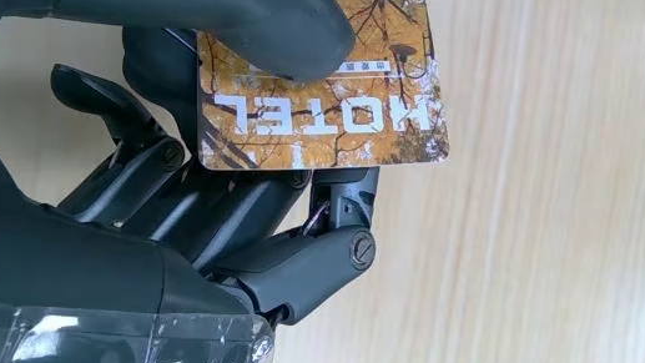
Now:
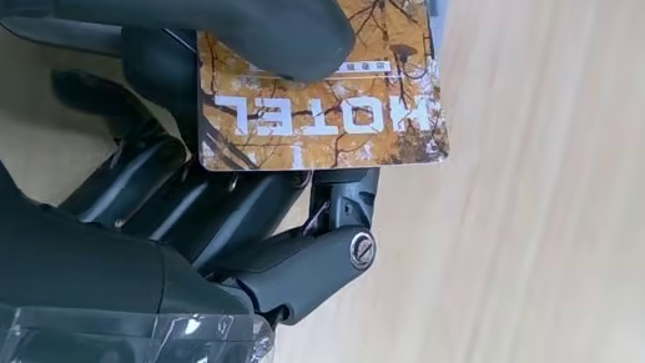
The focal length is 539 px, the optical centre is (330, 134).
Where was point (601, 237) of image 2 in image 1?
[537, 149]
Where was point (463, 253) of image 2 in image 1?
[426, 167]
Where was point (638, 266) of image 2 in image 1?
[569, 172]
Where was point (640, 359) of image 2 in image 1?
[580, 253]
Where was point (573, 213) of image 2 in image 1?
[511, 130]
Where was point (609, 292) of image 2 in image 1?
[548, 196]
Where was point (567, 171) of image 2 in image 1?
[503, 94]
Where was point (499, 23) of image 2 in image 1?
out of view
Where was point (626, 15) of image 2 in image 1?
out of view
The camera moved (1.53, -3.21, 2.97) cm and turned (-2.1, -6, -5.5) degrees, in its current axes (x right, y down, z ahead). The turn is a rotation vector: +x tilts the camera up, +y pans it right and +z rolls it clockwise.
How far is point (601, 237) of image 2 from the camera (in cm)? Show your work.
Same point in image 1: (537, 149)
Lens distortion: small
Corrected for the turn = (537, 149) rotated by (2.1, 6, 5.5) degrees = (603, 153)
Shift in y = 153 − 237 = -84 px
Pixels from centre = 153 − 134 = 19 px
Depth = (focal length × move down − pixels from centre × move ahead) / shift = (539 × (-3.21) − 19 × 2.97) / (-84) = (-1730.19 − 56.43) / (-84) = -1786.62 / (-84) = 21.3 cm
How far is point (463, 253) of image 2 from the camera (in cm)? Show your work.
Same point in image 1: (426, 167)
Lens distortion: small
Corrected for the turn = (426, 167) rotated by (2.1, 6, 5.5) degrees = (482, 160)
Shift in y = 160 − 253 = -93 px
Pixels from centre = 160 − 134 = 26 px
Depth = (focal length × move down − pixels from centre × move ahead) / shift = (539 × (-3.21) − 26 × 2.97) / (-93) = (-1730.19 − 77.22) / (-93) = -1807.41 / (-93) = 19.4 cm
